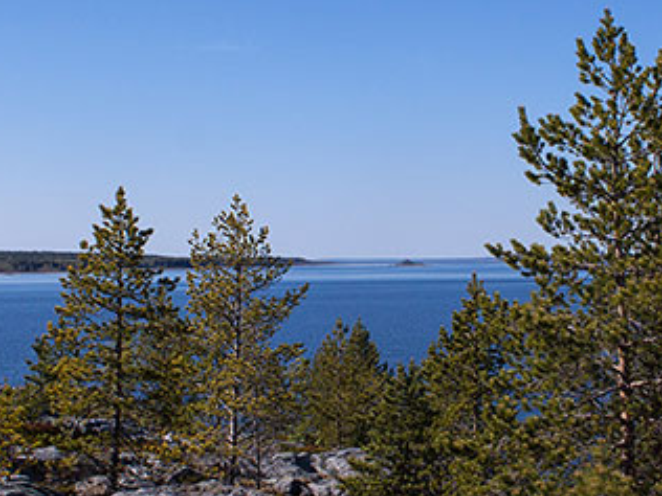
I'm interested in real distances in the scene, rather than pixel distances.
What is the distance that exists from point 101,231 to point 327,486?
19024 millimetres

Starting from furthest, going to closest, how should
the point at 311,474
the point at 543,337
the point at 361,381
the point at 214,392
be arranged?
the point at 361,381 > the point at 311,474 > the point at 214,392 > the point at 543,337

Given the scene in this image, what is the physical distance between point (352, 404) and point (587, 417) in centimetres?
4563

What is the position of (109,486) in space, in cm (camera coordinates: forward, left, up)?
(3078, 800, -881)

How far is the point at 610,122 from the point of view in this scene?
1492 cm

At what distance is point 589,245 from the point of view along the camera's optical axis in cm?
1488

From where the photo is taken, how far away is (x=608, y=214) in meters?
14.5

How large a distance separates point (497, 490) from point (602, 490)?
2.90m

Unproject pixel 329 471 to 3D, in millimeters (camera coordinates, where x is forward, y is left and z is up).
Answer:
(44027, -61, -12121)

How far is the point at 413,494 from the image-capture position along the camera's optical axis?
97.5 ft

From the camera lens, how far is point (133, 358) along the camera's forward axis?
28.7 m

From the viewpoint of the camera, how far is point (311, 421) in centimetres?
6395

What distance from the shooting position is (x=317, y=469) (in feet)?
149

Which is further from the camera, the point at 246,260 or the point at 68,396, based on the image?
the point at 246,260

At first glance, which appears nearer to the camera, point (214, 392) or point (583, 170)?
point (583, 170)

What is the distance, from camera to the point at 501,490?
1506cm

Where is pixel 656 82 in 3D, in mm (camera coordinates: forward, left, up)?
(14566, -5997, 3021)

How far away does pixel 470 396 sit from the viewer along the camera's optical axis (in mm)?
24984

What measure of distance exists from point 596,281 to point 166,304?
18.2 meters

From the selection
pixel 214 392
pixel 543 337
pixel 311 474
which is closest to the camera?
pixel 543 337

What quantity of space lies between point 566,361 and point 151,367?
18136 mm

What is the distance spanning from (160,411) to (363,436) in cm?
2849

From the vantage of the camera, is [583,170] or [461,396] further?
[461,396]
